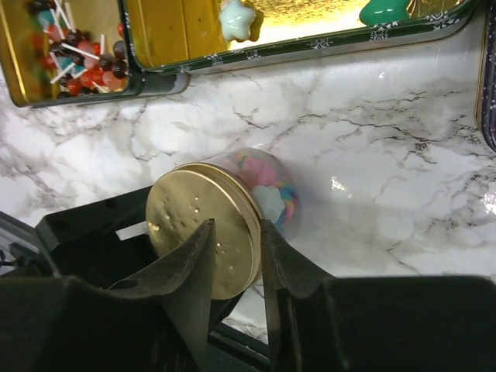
Please check if the fingers are aligned to the round gold lid at column 195, row 193 within 10 millimeters.
no

The jar at column 240, row 187: still ahead of the fingertips after they advance 10 millimeters in the direction they face?
yes

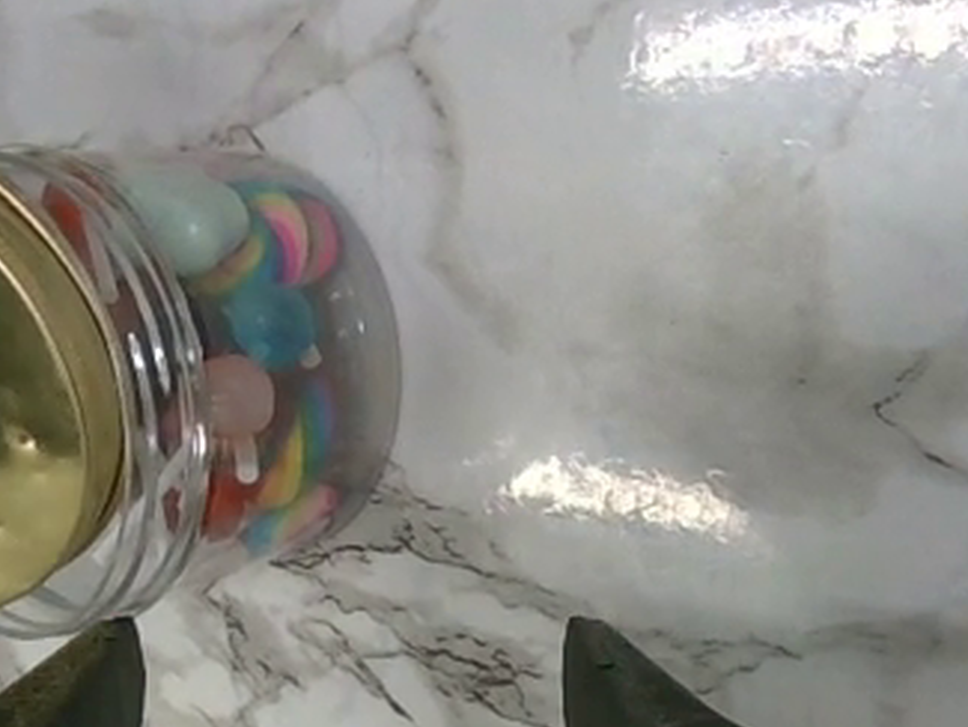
The jar at column 22, row 388: still ahead of the fingertips after they advance 20 millimeters in the direction they face?
yes

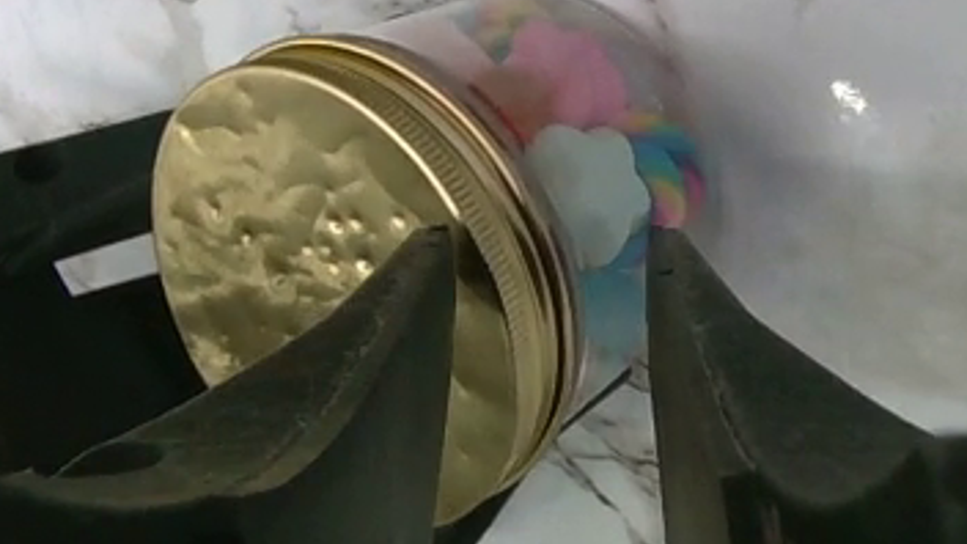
The dented gold lid at column 314, row 152: still ahead of the fingertips after they advance 9 millimeters in the direction they face?
yes

